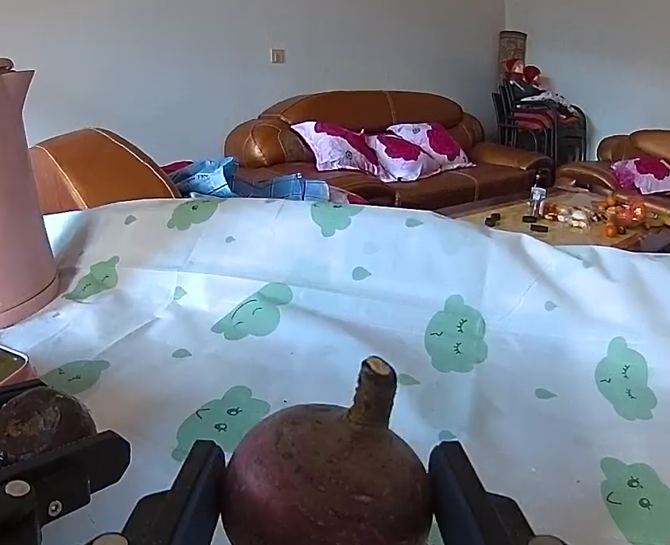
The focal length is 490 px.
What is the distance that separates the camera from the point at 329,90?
308.2cm

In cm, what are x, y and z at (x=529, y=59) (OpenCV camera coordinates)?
(179.6, -201.9, 399.9)

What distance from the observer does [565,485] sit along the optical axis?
0.196 m

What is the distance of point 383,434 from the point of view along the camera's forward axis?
0.335 feet

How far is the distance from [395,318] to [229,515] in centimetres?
25.2

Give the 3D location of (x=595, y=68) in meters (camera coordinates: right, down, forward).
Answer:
(2.230, -1.812, 3.518)

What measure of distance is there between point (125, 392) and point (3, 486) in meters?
0.178

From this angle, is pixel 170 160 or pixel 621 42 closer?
pixel 170 160

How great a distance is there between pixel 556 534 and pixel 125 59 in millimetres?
2668

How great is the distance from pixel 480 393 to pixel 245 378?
5.51 inches

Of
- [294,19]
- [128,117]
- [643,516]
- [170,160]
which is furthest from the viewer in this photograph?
[294,19]

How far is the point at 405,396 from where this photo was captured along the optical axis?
0.263 meters

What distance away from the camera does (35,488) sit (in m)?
0.102

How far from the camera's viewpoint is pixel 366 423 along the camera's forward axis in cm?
10.1

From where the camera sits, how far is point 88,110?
2172mm

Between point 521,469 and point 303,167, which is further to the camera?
point 303,167

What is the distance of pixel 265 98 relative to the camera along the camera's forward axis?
281.4cm

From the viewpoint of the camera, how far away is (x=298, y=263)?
0.381 metres

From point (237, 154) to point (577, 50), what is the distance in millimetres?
3141

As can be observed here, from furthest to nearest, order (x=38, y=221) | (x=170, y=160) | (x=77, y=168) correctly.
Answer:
(x=170, y=160) → (x=77, y=168) → (x=38, y=221)

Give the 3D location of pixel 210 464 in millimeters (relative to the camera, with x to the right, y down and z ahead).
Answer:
(-28, 43, 102)

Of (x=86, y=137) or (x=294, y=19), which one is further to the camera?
(x=294, y=19)

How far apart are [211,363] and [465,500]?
239 mm
